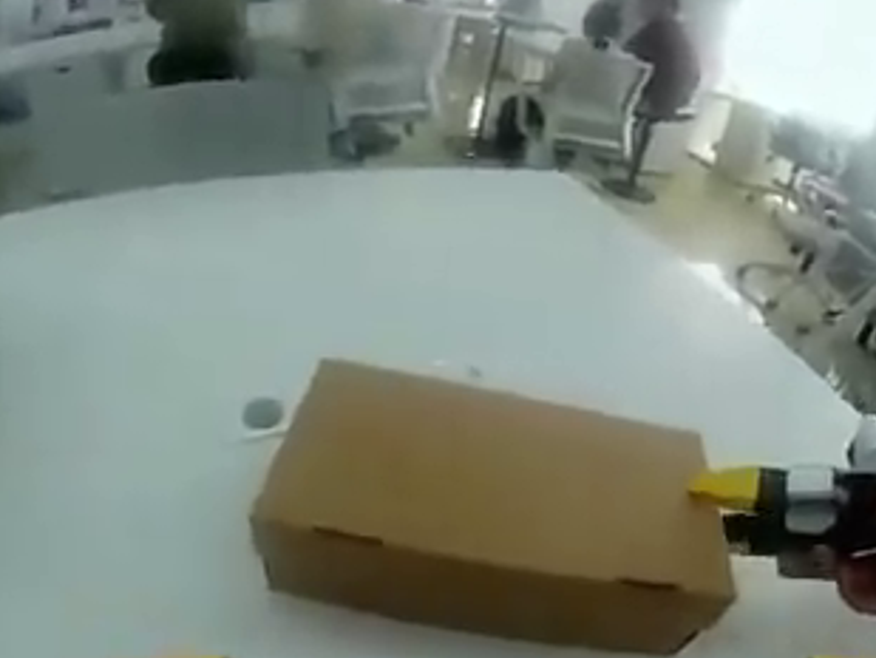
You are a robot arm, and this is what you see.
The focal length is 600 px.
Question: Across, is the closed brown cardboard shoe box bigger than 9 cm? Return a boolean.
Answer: True

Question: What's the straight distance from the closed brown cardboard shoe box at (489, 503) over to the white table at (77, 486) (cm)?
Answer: ~33.5 cm.

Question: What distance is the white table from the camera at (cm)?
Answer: ~39.1 cm.

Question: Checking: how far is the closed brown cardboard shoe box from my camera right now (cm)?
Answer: ~36.3 cm.

